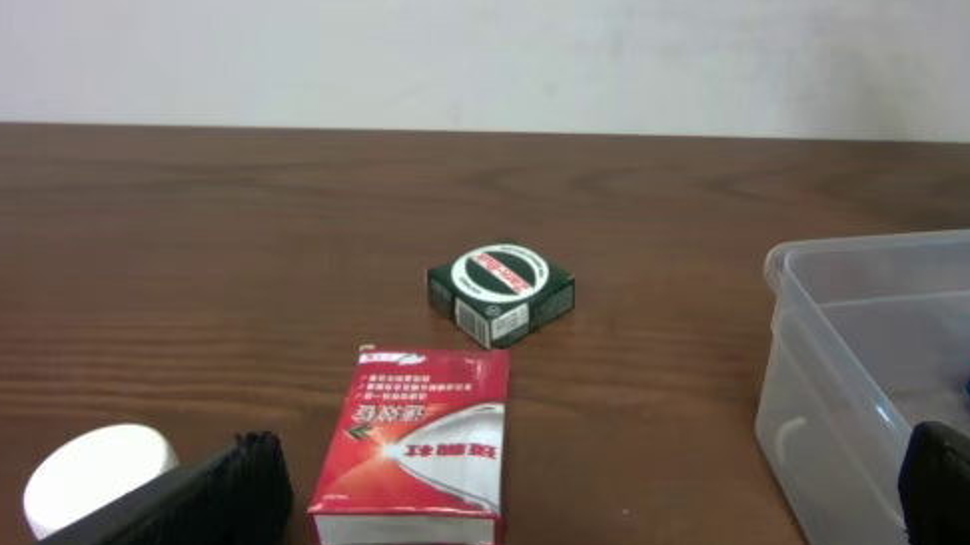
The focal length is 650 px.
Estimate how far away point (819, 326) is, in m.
0.243
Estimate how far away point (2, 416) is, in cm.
30.3
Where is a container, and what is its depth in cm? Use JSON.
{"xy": [901, 306], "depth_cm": 31.2}
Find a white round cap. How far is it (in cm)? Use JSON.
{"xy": [120, 456], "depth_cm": 16.5}
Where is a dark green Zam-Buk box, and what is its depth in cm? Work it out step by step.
Position in the image: (501, 290)
Edge pixels: (447, 317), (558, 267)
Span in the image = sqrt((558 - 447)^2 + (317 - 267)^2) = 122 px
Actual span ≈ 7.0 cm
Depth = focal length * actual span / span in the image = 650 * 7.0 / 122 = 37.3 cm
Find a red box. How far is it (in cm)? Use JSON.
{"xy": [412, 470], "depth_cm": 25.4}
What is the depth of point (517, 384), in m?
0.339
